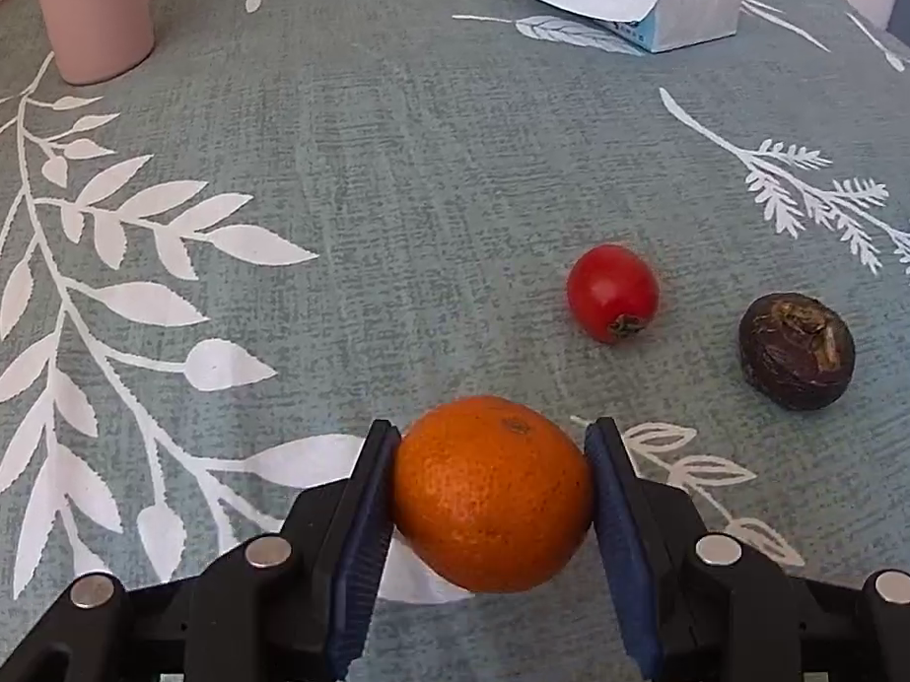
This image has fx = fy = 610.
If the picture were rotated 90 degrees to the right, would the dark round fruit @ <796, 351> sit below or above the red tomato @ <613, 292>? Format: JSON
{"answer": "below"}
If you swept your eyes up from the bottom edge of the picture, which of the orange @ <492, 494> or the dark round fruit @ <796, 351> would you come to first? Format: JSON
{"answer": "the orange"}
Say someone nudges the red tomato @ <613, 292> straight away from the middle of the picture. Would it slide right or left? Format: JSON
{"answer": "right"}
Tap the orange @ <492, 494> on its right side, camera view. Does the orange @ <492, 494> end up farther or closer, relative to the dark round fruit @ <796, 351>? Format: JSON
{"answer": "farther"}
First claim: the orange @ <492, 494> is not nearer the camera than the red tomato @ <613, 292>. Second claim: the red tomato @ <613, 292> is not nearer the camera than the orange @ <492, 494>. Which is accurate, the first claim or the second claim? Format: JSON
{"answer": "the second claim"}
